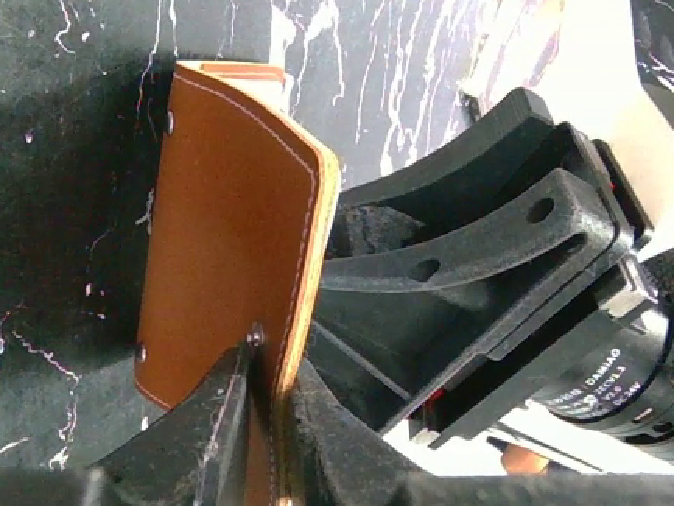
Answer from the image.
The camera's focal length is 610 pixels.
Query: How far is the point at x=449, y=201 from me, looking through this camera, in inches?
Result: approximately 7.9 inches
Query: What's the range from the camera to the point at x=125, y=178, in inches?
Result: approximately 7.0 inches
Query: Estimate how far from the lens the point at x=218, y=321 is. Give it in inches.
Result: approximately 6.3 inches
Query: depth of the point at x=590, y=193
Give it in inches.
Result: approximately 6.3 inches
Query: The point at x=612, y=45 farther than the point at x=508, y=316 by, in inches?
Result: approximately 20.7 inches
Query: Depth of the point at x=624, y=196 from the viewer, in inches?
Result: approximately 6.8 inches
